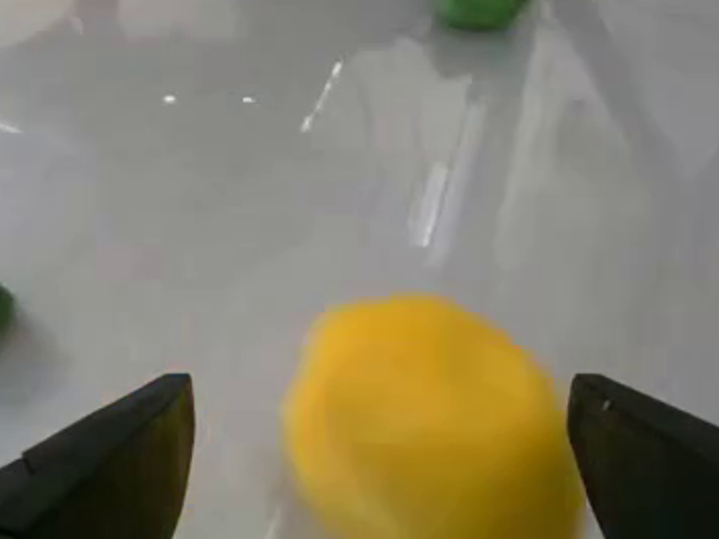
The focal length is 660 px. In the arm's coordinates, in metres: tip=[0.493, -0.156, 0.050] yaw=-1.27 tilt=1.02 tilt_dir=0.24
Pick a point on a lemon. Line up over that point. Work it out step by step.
Lemon: at (432, 446)
Spot straight below the gripper: (380, 439)
Offset right in the picture ≈ 0.009 m
Offset up in the picture ≈ -0.003 m
Picture right, in the arm's axes = (cos(yaw), sin(yaw)) = (cos(-1.27), sin(-1.27)) = (0.296, -0.955)
Picture up, in the arm's axes = (-sin(yaw), cos(yaw)) = (0.955, 0.296)
Move = offset right · picture right + offset up · picture up = 0.009 · (0.296, -0.955) + (-0.003) · (0.955, 0.296) = (0.000, -0.009) m
New position = tip + move = (0.493, -0.156) + (0.000, -0.009) = (0.493, -0.165) m
Distance to move = √(0.000² + (-0.009)²) = 0.009 m
Lined up before the move (within 0.02 m)? 0.009 < 0.02, so yes
